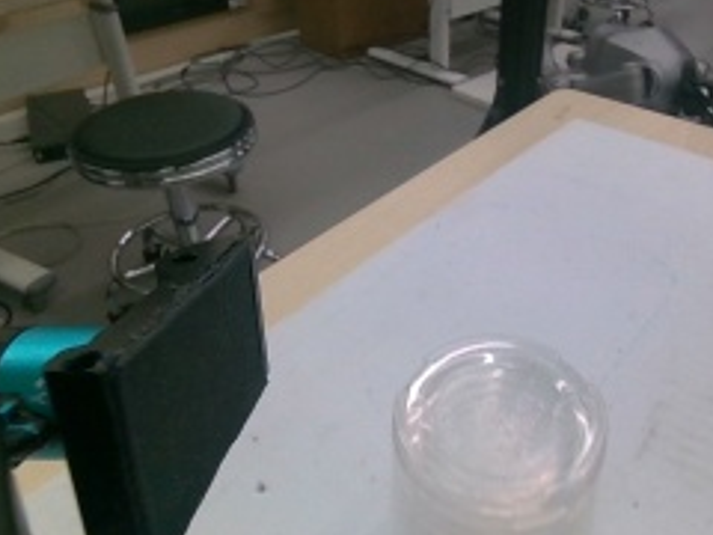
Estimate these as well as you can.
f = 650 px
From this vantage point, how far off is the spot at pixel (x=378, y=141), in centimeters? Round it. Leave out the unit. 210
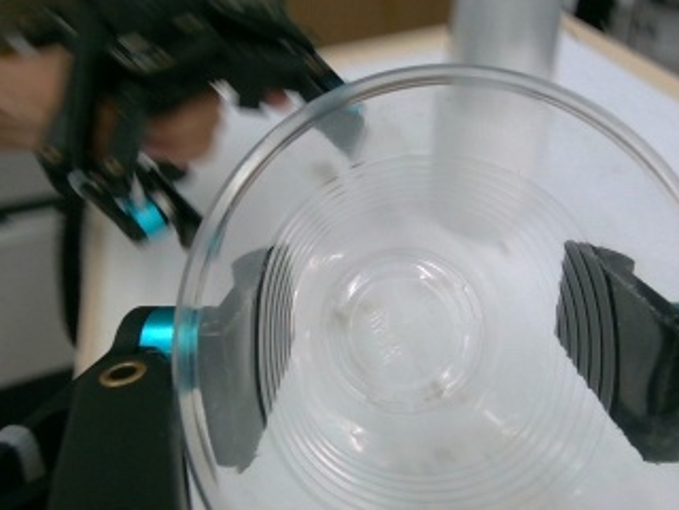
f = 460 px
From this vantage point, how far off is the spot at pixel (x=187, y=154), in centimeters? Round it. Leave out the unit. 26
